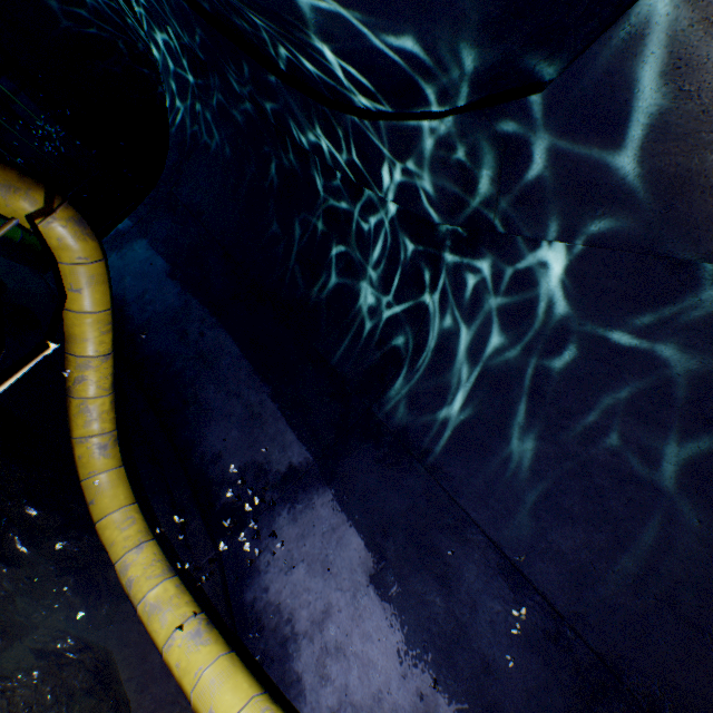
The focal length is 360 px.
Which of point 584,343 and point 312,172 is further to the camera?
point 312,172

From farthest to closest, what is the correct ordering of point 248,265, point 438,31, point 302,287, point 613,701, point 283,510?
point 248,265 > point 302,287 > point 283,510 > point 613,701 > point 438,31

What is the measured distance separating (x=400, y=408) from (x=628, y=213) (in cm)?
281

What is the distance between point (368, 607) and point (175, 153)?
24.9 ft

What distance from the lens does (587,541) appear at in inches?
93.0

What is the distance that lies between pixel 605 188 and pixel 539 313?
1108 millimetres

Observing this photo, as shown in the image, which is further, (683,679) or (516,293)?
(516,293)

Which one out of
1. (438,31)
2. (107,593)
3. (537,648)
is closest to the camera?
(438,31)

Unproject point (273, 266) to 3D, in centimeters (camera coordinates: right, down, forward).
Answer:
(-135, -146, 581)

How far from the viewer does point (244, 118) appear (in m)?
5.21

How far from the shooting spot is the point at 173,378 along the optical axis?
5801 mm

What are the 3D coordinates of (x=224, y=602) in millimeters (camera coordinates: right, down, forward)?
(-1397, 2599, 3771)

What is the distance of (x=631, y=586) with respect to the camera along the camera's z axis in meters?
2.15

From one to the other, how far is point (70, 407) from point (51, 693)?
2374 millimetres

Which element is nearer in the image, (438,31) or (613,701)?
(438,31)

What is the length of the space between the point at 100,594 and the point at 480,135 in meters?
4.79

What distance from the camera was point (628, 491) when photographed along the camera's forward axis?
2.23 metres

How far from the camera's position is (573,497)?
2.49 metres

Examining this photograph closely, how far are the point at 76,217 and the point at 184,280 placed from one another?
10.7 ft

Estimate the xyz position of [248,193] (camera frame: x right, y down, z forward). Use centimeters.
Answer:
(-177, -268, 586)

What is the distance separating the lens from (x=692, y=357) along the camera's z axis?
1.89 metres

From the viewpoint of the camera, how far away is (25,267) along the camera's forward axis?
6.28 m

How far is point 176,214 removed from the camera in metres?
6.52
